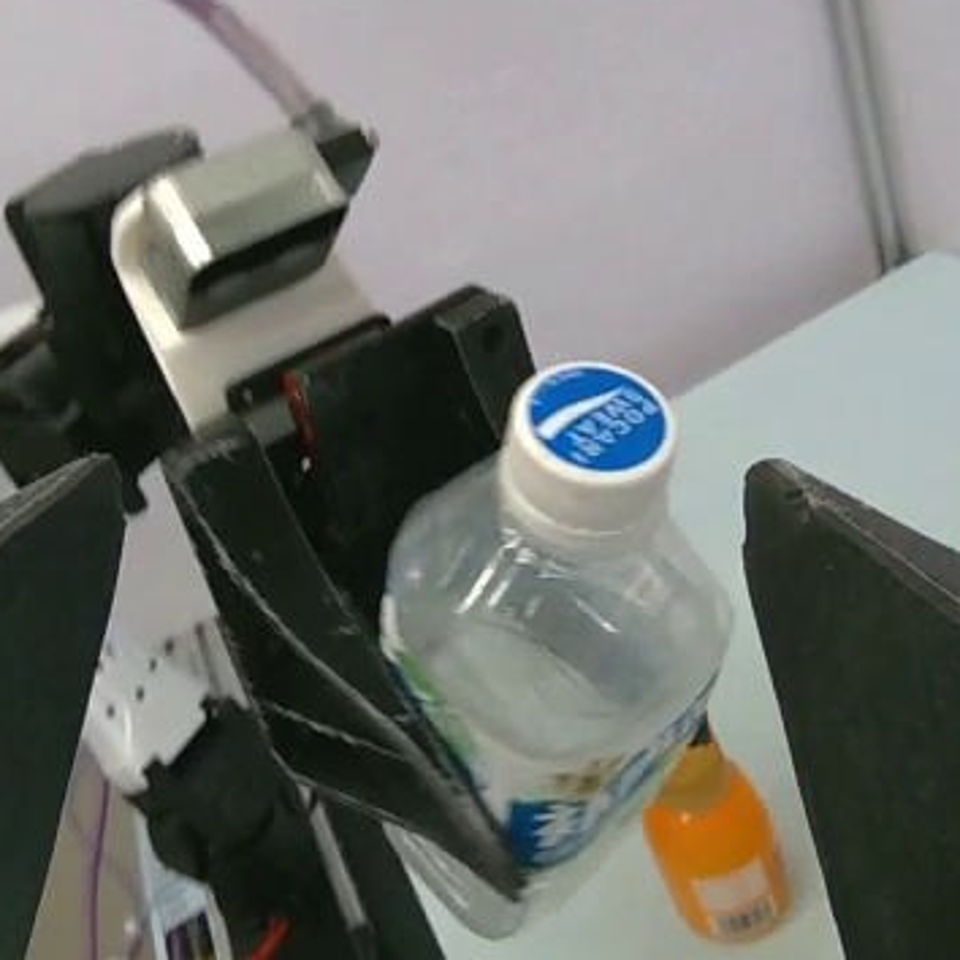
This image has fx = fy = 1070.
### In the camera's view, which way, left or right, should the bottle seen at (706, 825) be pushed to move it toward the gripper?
left

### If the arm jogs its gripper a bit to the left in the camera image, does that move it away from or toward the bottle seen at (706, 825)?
away from

